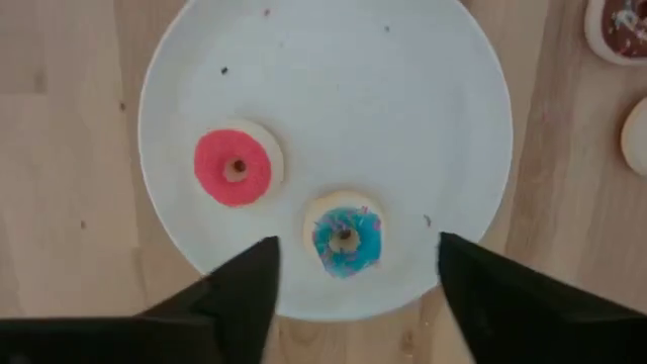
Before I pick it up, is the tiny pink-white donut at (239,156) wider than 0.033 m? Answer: yes
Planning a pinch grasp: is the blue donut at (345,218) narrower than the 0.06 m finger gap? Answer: yes
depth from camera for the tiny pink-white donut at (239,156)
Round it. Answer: 0.17 m
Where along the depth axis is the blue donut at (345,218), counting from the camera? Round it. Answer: 0.18 m
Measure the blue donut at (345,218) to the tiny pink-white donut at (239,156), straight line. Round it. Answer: 0.07 m
